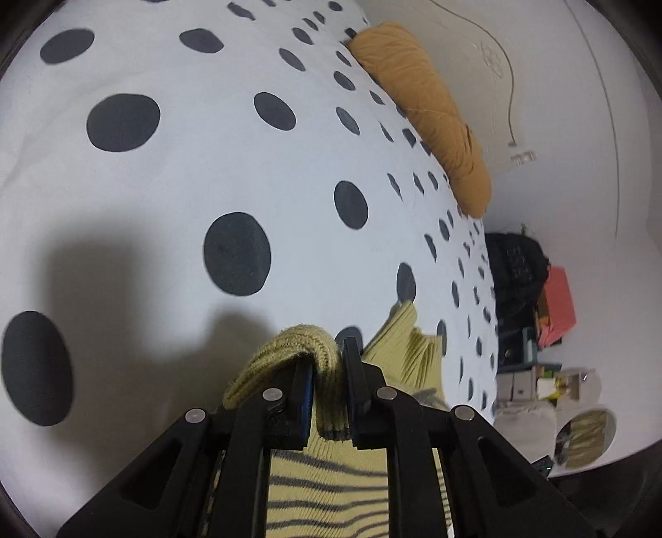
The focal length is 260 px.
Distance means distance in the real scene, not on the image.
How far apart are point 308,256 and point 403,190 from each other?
0.32 metres

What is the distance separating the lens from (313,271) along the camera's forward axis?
0.23m

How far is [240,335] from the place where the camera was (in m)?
0.17

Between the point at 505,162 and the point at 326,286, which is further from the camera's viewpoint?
the point at 505,162

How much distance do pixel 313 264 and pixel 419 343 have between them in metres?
0.20

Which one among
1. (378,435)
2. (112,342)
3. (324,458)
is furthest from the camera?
(324,458)

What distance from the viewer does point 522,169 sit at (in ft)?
4.30

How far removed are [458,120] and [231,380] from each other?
110.1cm

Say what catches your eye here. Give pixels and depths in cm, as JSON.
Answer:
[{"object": "sweater", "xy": [327, 484], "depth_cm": 17.4}]

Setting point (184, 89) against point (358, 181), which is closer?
point (184, 89)

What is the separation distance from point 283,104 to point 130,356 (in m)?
0.30

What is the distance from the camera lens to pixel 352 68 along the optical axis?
50.1 centimetres

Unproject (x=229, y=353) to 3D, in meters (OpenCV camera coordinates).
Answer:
(-0.065, 0.051, 0.156)

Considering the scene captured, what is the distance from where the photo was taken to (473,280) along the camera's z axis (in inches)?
30.51

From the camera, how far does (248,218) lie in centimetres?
19.2

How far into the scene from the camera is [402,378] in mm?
295

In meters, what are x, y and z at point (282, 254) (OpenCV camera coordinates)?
(-0.036, -0.018, 0.211)

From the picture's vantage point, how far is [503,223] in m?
1.74
